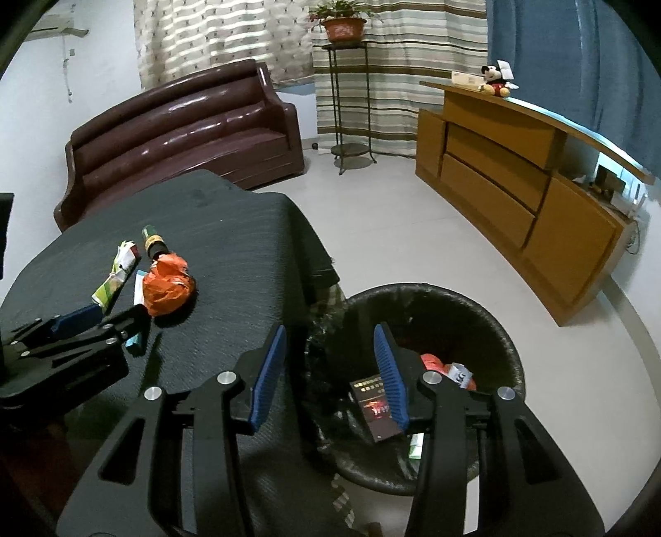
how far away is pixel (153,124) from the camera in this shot 131.0 centimetres
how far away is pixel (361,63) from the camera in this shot 131.4 centimetres
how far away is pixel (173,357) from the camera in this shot 13.5 centimetres
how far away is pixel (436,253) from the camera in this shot 101.2 centimetres
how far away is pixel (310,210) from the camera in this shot 132.8 centimetres
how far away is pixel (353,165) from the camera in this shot 168.3 centimetres
